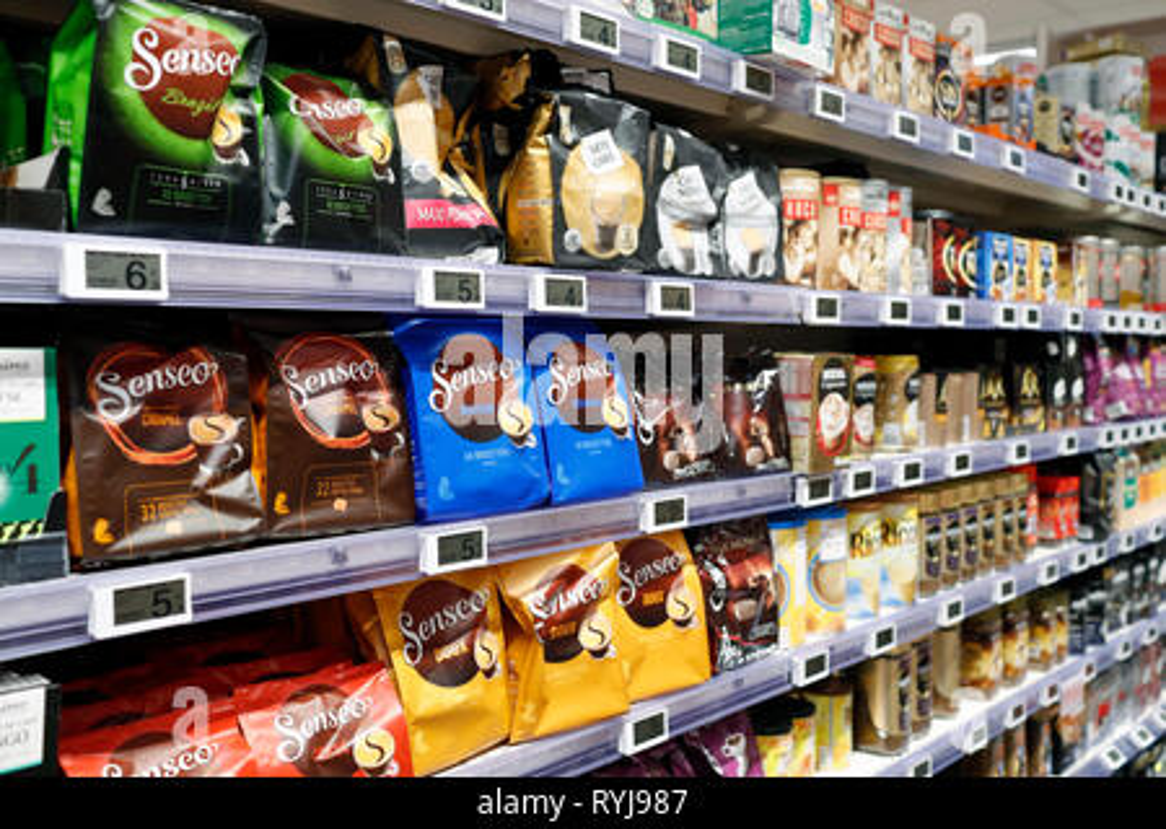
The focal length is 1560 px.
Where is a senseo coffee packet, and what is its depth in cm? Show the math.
Position in the image: (159, 446)
Opposite edges: (151, 325), (161, 553)
Span in pixels = sqrt((161 - 151)**2 + (553 - 325)**2) = 228 px
True span ~ 20.5 cm
Distance = focal length * true span / span in pixels = 1560 * 20.5 / 228 = 140.3 cm
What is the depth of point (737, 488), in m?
1.935
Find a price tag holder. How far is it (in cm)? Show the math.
Position in the image: (115, 273)
Opposite edges: (60, 270), (169, 278)
Span in pixels = sqrt((169 - 60)**2 + (278 - 270)**2) = 109 px
True span ~ 9.2 cm
Distance = focal length * true span / span in pixels = 1560 * 9.2 / 109 = 131.7 cm
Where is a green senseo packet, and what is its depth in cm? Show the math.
Position in the image: (330, 164)
Opposite edges: (291, 68), (358, 249)
Span in pixels = sqrt((358 - 291)**2 + (249 - 68)**2) = 193 px
True span ~ 18.7 cm
Distance = focal length * true span / span in pixels = 1560 * 18.7 / 193 = 151.2 cm
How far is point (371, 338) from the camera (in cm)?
158.4
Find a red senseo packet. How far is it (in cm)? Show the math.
Position in the image: (161, 747)
Opposite edges: (58, 755), (244, 742)
Span in pixels = sqrt((244 - 58)**2 + (755 - 742)**2) = 186 px
True span ~ 17.0 cm
Distance = focal length * true span / span in pixels = 1560 * 17.0 / 186 = 142.6 cm
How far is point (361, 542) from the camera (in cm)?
150.9
